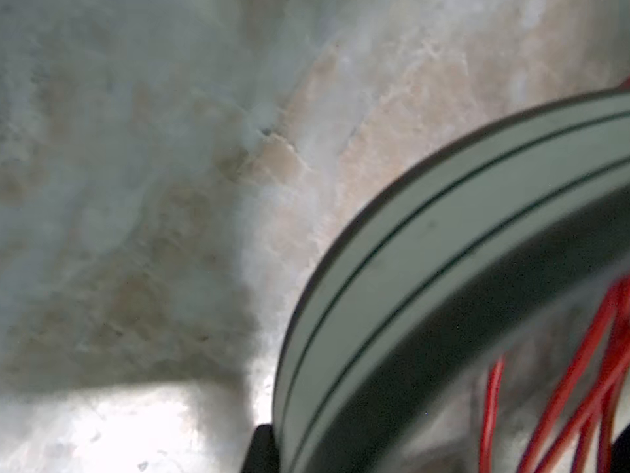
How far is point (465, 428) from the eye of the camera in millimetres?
155

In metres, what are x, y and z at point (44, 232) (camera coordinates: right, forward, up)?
(-0.049, 0.077, 0.001)

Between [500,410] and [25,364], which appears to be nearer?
[25,364]

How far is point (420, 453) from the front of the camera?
148 millimetres

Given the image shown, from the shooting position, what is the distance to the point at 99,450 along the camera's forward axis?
9.6 centimetres

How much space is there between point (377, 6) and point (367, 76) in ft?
0.045

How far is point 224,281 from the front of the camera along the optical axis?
0.096 m

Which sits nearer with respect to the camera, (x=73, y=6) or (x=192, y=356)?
(x=73, y=6)

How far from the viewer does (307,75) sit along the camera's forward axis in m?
0.090

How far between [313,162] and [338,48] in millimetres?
23

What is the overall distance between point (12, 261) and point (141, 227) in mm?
22

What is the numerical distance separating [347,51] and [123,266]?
6.2 centimetres

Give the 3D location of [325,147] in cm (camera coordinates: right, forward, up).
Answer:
(0.2, 9.7, 1.9)

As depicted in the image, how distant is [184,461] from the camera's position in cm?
10.7

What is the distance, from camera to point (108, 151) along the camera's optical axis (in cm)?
7.7

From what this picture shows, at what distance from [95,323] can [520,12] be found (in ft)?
0.394

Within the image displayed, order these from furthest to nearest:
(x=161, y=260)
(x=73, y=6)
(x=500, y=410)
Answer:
(x=500, y=410)
(x=161, y=260)
(x=73, y=6)

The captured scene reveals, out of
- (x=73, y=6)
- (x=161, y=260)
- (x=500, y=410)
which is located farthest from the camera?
(x=500, y=410)

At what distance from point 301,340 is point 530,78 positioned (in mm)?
92

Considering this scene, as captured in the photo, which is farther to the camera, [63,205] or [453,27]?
[453,27]

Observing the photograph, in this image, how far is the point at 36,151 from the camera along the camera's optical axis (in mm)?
72

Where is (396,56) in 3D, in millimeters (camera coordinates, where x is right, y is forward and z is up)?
(18, 98, 38)

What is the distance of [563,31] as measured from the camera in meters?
0.119
